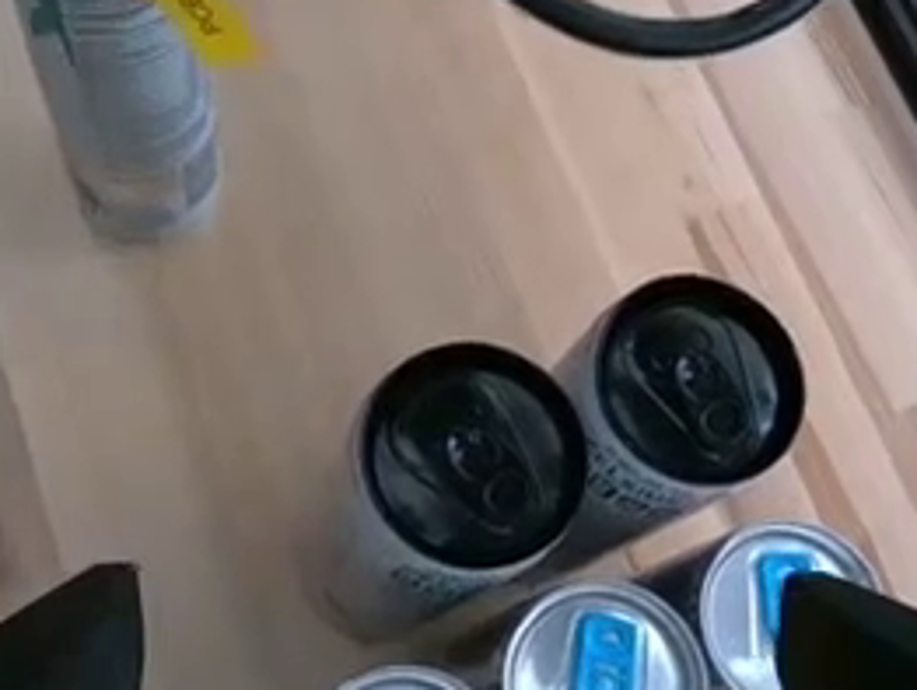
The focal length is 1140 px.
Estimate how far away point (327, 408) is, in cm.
42.6
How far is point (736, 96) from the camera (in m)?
0.545
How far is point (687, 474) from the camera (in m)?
0.271
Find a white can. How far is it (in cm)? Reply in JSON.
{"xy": [124, 78], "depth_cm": 33.8}
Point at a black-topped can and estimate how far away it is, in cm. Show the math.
Position in the image: (467, 492)
Endpoints: (389, 377), (489, 585)
Apparent size = sqrt((489 - 389)^2 + (585 - 377)^2) = 231 px
True size ≈ 5.3 cm
Depth = focal length * true size / apparent size = 1140 * 5.3 / 231 = 26.2 cm
